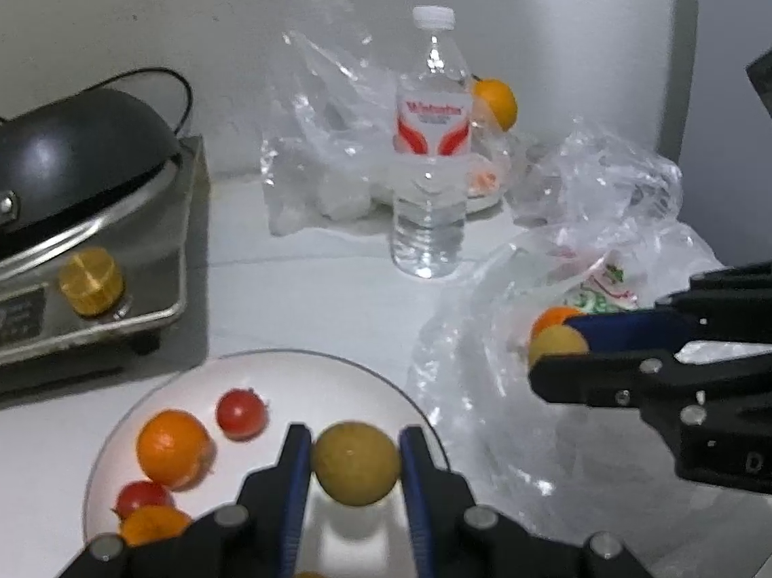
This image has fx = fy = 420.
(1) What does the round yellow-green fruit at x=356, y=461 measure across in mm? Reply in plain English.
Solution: A gripper closing on the round yellow-green fruit at x=356, y=461 needs an opening of about 25 mm.
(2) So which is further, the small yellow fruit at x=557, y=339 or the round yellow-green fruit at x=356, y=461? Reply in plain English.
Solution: When the small yellow fruit at x=557, y=339 and the round yellow-green fruit at x=356, y=461 are compared by camera distance, the farther is the small yellow fruit.
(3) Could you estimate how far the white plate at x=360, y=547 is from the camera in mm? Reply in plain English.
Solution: The range from the camera to the white plate at x=360, y=547 is 173 mm.
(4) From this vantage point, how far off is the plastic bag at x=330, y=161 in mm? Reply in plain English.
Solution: The plastic bag at x=330, y=161 sits 358 mm from the camera.
